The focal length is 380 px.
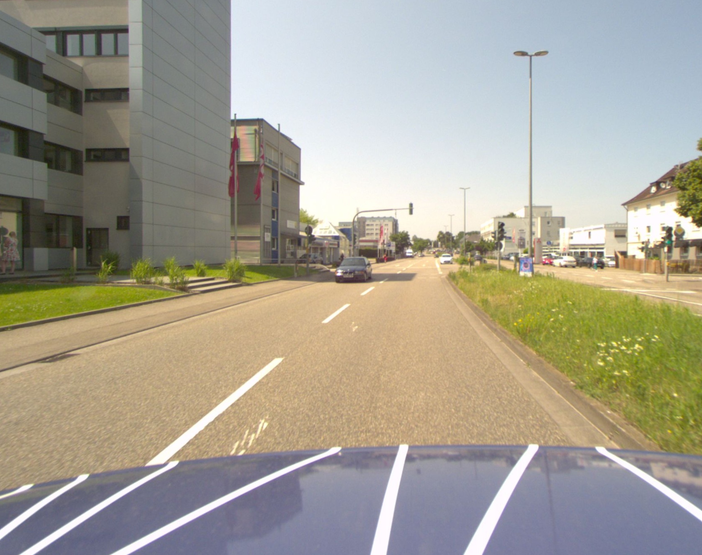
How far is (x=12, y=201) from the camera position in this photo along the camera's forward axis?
1965 centimetres

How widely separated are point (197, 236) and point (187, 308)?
15.7m

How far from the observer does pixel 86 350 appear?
764 centimetres

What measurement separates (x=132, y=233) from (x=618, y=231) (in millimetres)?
68251

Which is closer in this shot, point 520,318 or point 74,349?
point 520,318

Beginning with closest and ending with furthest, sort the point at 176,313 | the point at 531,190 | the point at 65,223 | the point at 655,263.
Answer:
the point at 176,313 < the point at 531,190 < the point at 65,223 < the point at 655,263

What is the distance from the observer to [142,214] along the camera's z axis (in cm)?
2199

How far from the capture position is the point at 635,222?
1982 inches

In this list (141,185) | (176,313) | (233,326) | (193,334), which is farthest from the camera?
(141,185)

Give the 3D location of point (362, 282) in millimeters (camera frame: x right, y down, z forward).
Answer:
(826, 235, 20825)

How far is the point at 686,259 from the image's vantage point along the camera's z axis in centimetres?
3528

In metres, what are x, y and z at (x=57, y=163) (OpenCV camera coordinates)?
(-14.88, -6.01, 21.96)

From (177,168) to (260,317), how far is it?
17781 millimetres

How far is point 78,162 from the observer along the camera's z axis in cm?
2276

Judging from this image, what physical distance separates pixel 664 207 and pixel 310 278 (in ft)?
155

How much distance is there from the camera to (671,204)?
136 feet

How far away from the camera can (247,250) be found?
3721cm

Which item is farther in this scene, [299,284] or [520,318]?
[299,284]

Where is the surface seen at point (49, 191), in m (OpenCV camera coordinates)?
(-14.74, -4.38, 21.29)

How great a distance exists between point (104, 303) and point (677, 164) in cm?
6159

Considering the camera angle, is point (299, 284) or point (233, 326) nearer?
point (233, 326)

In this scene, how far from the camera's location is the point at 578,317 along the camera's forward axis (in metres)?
7.08

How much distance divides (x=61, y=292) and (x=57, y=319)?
4.36 m
